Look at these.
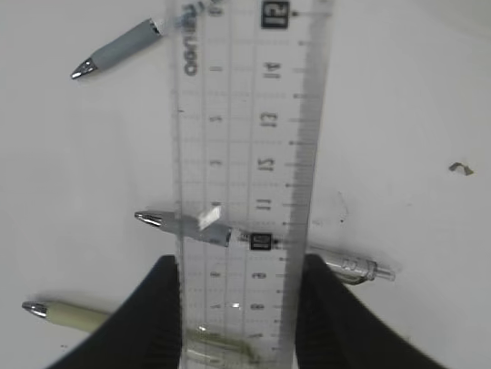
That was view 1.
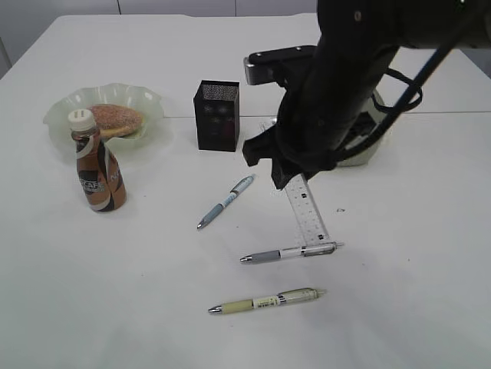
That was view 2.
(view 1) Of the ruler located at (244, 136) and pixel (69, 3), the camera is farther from pixel (69, 3).
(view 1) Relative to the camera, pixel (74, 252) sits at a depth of 26 cm.
